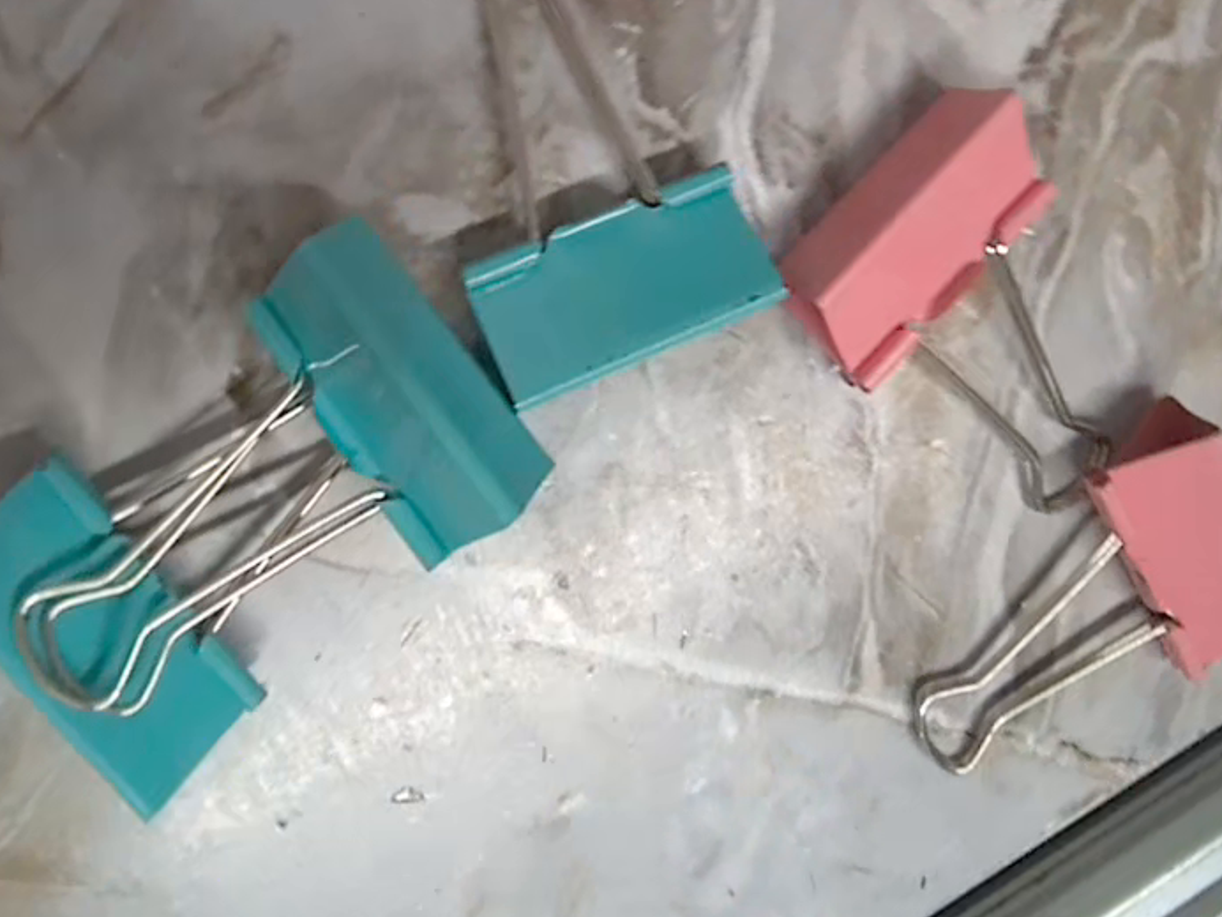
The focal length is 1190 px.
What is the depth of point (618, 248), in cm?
20.3
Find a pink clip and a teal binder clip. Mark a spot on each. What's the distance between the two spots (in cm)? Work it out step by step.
Pink clip: pixel (945, 204), depth ~ 21.0 cm
Teal binder clip: pixel (640, 276), depth ~ 20.2 cm
Difference across the image ~ 5.6 cm
Depth difference = 21.0 - 20.2 = 0.8 cm
Straight-line distance = sqrt(difference across the image**2 + depth difference**2) = sqrt(5.6**2 + 0.8**2) = 5.7 cm
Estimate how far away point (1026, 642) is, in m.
0.238
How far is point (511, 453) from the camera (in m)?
0.191
